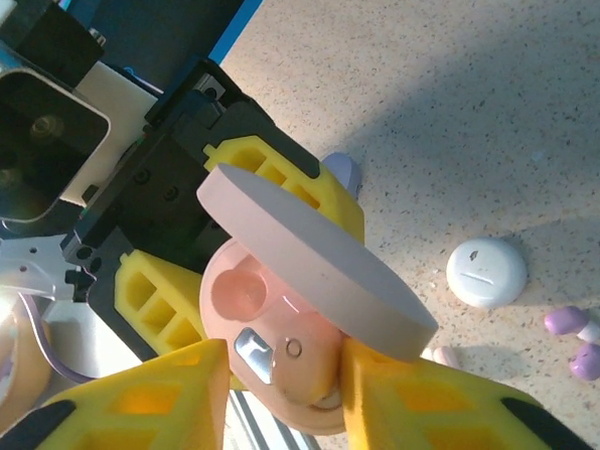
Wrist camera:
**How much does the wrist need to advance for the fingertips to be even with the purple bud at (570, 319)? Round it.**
Approximately 11 cm.

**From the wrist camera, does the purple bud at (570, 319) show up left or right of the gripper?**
Right.

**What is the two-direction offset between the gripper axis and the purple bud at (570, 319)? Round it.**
17 cm to the right and 9 cm down.

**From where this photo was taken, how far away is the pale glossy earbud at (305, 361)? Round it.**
Approximately 9 cm.

